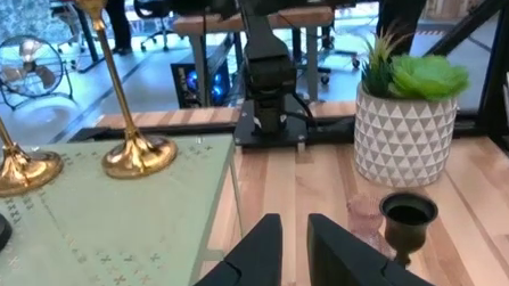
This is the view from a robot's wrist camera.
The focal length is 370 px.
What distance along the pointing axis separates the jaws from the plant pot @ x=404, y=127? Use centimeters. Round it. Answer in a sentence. The fingertips would come level with the plant pot @ x=404, y=127 after a forward move of 36 centimeters.
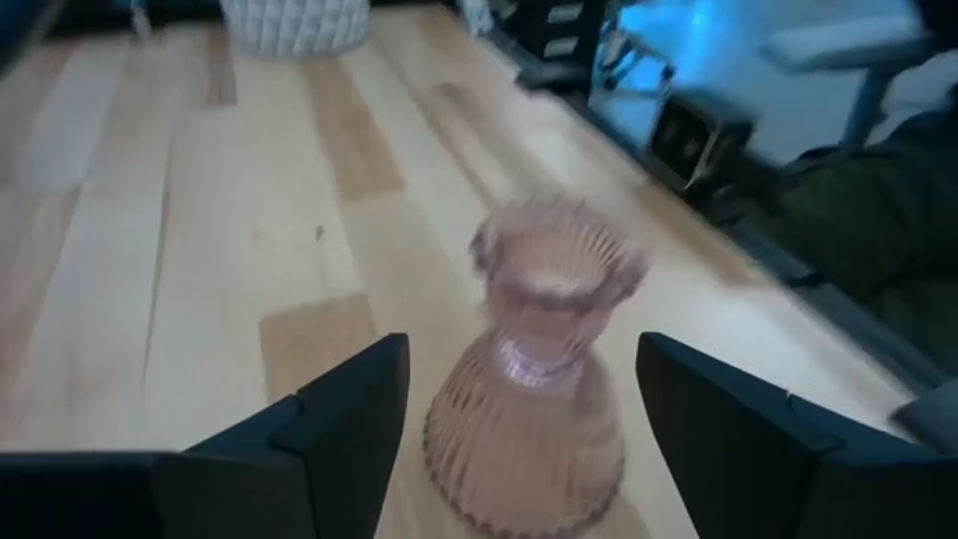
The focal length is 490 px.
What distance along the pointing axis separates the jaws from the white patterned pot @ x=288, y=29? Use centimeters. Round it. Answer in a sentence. The fingertips would come level with the white patterned pot @ x=288, y=29 after a forward move of 37 centimeters.
